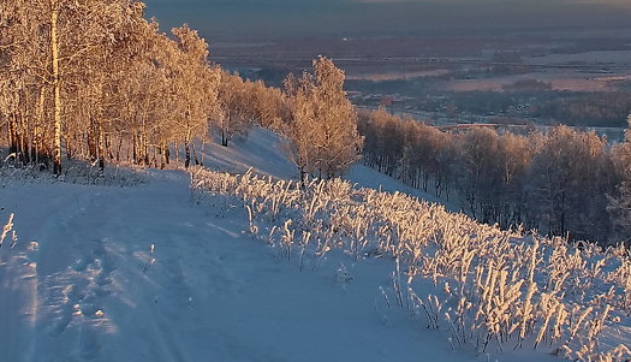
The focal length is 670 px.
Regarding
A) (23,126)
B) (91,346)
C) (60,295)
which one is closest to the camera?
(91,346)

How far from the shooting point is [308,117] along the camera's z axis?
150 feet

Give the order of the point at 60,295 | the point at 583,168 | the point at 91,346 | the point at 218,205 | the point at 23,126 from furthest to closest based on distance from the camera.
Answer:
the point at 583,168
the point at 23,126
the point at 218,205
the point at 60,295
the point at 91,346

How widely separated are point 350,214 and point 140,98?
99.6 ft

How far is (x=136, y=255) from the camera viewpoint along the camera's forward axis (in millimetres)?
8282

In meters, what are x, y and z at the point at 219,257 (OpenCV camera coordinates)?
(-1.17, 0.89, 8.32)

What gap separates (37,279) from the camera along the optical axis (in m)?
7.21

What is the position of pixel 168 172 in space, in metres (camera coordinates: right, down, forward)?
(-5.97, -0.45, 27.33)

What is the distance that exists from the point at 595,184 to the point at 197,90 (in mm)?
33111

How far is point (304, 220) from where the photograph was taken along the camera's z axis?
1050 cm

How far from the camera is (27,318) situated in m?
6.01

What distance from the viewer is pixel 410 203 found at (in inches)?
595

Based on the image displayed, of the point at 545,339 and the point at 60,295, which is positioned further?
the point at 60,295

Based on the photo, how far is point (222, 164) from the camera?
60616 mm

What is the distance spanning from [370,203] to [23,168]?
10175 mm

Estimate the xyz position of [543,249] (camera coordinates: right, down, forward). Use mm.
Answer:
(4031, 1148, 12099)

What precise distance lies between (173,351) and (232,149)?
230ft

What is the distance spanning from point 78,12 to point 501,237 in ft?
44.4

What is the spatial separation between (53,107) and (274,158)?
192ft

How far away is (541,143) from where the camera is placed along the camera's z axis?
2612 inches

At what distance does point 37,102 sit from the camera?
2183 centimetres

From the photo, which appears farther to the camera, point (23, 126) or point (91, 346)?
point (23, 126)

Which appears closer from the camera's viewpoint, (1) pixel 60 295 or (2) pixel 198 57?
(1) pixel 60 295
